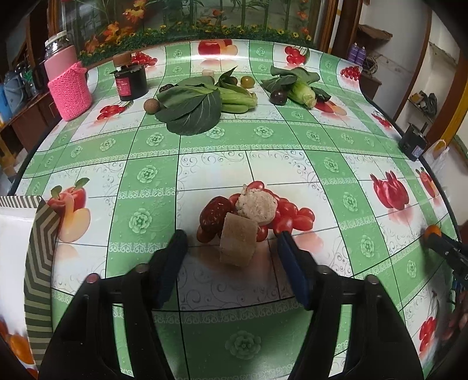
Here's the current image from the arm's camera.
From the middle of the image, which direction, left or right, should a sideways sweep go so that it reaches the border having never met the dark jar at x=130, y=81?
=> Right.
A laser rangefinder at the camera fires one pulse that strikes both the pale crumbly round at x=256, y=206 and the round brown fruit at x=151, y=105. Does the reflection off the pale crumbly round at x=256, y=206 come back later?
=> No.
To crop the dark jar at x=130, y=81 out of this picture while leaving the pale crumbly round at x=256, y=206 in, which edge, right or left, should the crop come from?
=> Left.
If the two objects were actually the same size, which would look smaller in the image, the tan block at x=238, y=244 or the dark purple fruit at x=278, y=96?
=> The dark purple fruit.
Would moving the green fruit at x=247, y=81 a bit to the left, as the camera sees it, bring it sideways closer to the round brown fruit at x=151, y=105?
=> Yes.
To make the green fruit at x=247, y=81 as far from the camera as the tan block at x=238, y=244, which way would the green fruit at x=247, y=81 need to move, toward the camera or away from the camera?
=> Toward the camera.
